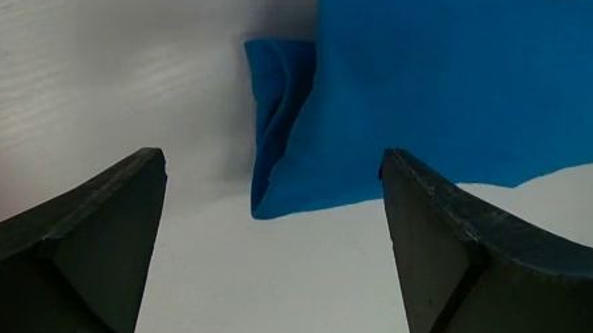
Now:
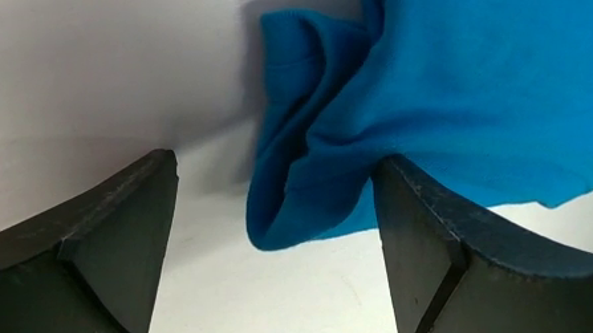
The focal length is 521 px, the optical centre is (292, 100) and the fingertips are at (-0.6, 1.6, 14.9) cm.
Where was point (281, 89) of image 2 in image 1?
[262, 91]
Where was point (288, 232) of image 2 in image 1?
[280, 204]
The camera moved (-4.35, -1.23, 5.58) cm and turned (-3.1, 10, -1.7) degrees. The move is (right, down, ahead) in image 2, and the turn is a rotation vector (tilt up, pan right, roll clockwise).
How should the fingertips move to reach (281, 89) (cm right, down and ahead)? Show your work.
Match in image 1: (262, 91)
Lens distortion: small
Without the rotation = (262, 91) rotated by (3.1, -10, 1.7) degrees = (169, 60)
Disparity in x = 169 - 281 = -112 px
Pixels from centre = 169 - 292 = -123 px
Depth = (focal length * move right - pixels from centre * move ahead) / disparity = (521 * (-4.35) - (-123) * 5.58) / (-112) = (-2266.35 - (-686.34)) / (-112) = -1580.01 / (-112) = 14.1 cm
Right of the camera = (x - centre x) * depth / focal length = (281 - 292) * 14.1 / 521 = -0.3 cm
Down from the camera = (y - centre y) * depth / focal length = (89 - 100) * 14.1 / 521 = -0.3 cm
From the fingertips = (right, down, depth) - fingertips = (-0.3, -0.3, 14.1) - (-0.6, 1.6, 14.9) = (0.3, -1.9, -0.8) cm
If I closed now, would that point be between the fingertips? no
